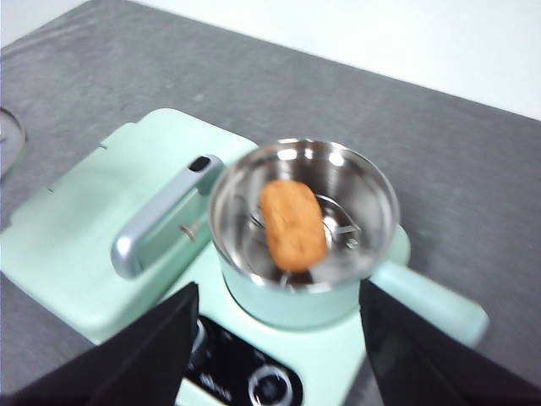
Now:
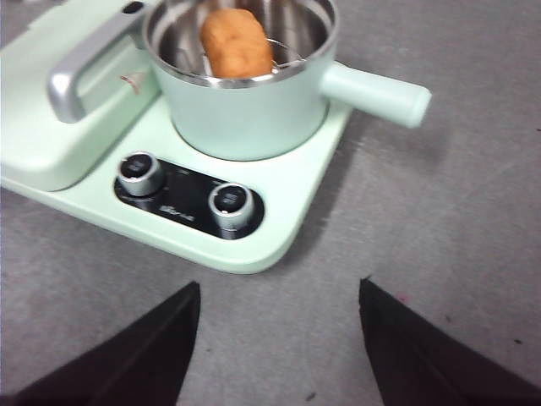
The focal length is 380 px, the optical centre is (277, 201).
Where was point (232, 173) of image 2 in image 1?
[275, 346]
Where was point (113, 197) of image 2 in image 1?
hidden
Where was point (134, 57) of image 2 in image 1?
[196, 205]
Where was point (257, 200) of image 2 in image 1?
[296, 388]
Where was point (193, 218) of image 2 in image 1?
[230, 398]
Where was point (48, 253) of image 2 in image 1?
hidden
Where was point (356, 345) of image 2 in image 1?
out of view
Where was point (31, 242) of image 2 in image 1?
hidden
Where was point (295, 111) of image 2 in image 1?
[345, 301]
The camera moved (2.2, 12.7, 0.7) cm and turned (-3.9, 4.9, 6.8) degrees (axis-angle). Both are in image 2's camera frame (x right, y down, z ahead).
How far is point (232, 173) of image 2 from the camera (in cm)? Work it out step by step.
Same point in image 1: (275, 346)
Lens distortion: small
With the camera's turn undone = (275, 346) rotated by (3.9, -4.9, -6.8) degrees = (258, 319)
Parallax in y = 319 - 173 = 146 px
Pixels from centre = 319 - 201 = 118 px
Depth = (focal length * move down - pixels from centre * move ahead) / parallax = (380 * 12.7 - 118 * 0.7) / 146 = (4826 - 82.6) / 146 = 4743.4 / 146 = 32.5 cm
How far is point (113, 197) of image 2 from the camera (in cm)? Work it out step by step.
Same point in image 1: hidden, so can't triangulate
Depth by eye ≈ 31.8 cm
